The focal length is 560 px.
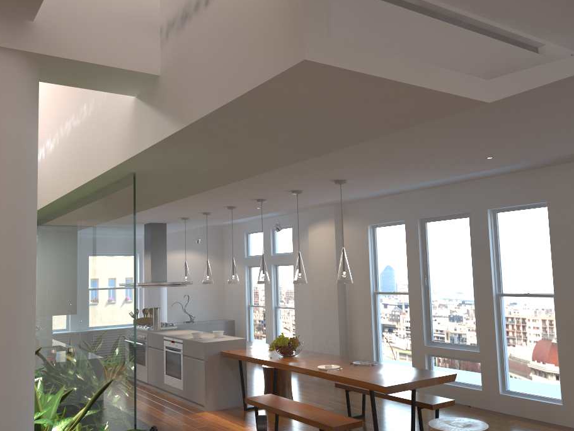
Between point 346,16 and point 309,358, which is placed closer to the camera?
point 346,16

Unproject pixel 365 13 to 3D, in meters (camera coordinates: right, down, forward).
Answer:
(0.28, -0.72, 2.01)

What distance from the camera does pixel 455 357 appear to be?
6.93 m

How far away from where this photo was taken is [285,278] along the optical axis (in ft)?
33.6

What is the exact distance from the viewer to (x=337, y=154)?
166 inches

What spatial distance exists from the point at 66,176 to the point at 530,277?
4.97 m

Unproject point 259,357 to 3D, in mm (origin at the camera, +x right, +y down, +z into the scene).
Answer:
(-309, 1618, 6349)

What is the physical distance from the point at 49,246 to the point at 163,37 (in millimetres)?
3233

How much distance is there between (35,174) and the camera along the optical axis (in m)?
2.34

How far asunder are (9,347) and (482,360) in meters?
5.74

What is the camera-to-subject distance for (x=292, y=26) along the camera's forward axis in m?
1.72

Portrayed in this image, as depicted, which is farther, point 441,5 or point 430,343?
point 430,343

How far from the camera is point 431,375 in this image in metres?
5.00

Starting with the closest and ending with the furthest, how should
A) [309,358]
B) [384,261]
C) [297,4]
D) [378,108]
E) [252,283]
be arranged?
1. [297,4]
2. [378,108]
3. [309,358]
4. [384,261]
5. [252,283]

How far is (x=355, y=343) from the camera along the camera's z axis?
27.8 ft

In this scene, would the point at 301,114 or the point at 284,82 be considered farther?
the point at 301,114

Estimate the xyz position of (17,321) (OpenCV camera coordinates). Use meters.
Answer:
(-1.06, 0.42, 2.19)

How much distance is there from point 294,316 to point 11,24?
8177mm

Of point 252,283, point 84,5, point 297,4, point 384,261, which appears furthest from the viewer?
point 252,283

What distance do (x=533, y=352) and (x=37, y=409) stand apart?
5155mm

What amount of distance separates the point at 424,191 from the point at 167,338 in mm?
4052

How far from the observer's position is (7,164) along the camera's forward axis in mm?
2208

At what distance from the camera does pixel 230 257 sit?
1174 centimetres
